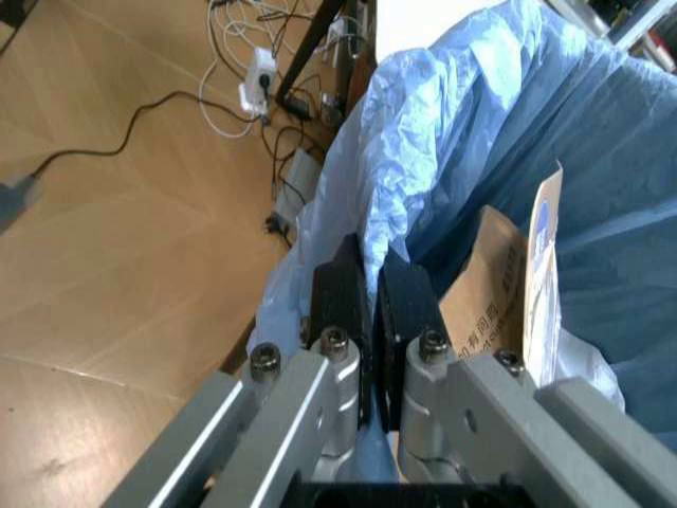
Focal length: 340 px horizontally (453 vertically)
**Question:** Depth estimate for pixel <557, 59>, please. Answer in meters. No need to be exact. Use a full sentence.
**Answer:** The z-distance from the camera to pixel <557, 59> is 0.15 meters.

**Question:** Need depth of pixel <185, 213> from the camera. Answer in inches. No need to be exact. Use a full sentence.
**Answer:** Looking through the camera, pixel <185, 213> is about 38 inches away.

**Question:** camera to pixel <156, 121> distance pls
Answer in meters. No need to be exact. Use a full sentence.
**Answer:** Seen from the camera, pixel <156, 121> lies at a depth of 1.02 meters.

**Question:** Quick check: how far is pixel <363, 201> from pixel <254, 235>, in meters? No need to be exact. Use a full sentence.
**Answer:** Pixel <254, 235> lies at a distance from pixel <363, 201> of about 0.98 meters.

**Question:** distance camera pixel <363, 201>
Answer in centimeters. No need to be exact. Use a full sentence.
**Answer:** Pixel <363, 201> sits 11 centimeters from the camera.

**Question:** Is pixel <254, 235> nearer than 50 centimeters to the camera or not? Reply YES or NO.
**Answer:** NO

